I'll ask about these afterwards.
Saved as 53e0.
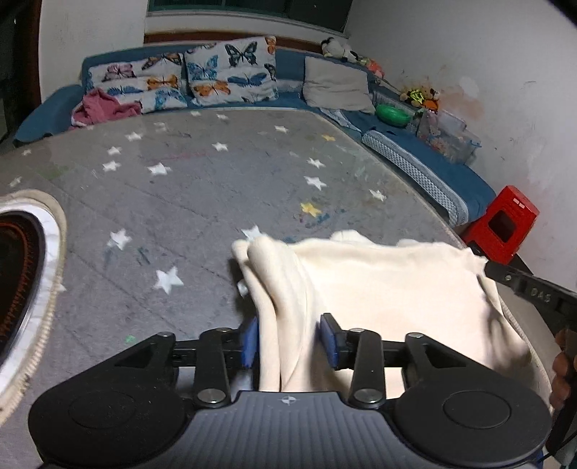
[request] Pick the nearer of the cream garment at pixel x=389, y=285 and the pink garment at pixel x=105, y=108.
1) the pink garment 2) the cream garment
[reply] 2) the cream garment
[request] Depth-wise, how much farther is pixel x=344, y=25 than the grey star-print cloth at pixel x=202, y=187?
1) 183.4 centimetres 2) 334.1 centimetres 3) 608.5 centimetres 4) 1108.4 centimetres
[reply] 1) 183.4 centimetres
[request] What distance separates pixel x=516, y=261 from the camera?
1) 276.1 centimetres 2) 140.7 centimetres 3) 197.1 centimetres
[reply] 2) 140.7 centimetres
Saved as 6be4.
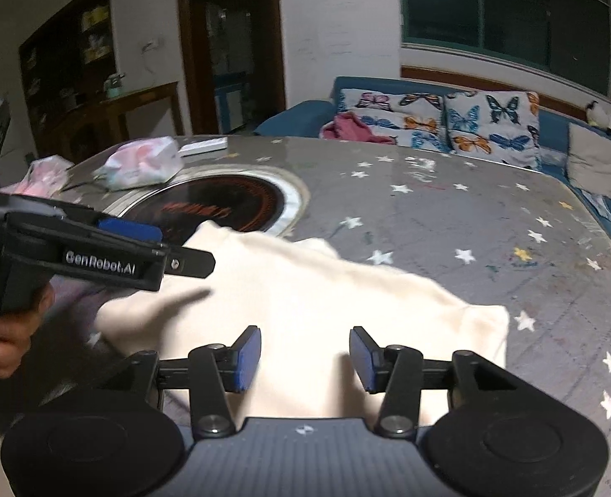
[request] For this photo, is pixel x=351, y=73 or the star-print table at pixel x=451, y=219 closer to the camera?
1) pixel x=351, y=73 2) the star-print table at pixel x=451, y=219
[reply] 2) the star-print table at pixel x=451, y=219
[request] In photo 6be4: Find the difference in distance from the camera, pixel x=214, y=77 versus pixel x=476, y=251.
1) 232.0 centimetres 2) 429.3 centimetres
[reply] 1) 232.0 centimetres
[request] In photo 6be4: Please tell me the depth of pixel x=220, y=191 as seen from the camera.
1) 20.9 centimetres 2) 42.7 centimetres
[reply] 2) 42.7 centimetres
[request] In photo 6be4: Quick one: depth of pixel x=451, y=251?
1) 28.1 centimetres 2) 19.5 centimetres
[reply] 1) 28.1 centimetres
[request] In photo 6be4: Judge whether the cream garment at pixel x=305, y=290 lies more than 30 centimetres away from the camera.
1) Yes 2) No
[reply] 2) No
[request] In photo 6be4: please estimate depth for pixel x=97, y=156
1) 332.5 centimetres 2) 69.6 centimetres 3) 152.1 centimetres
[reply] 2) 69.6 centimetres
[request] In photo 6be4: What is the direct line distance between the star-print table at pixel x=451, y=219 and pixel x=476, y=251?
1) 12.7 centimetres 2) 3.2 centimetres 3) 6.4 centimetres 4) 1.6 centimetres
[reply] 3) 6.4 centimetres
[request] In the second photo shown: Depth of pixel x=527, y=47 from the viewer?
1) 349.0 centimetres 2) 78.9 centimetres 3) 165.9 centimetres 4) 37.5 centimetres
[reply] 3) 165.9 centimetres
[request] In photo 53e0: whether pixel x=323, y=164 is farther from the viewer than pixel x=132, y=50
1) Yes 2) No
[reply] 2) No
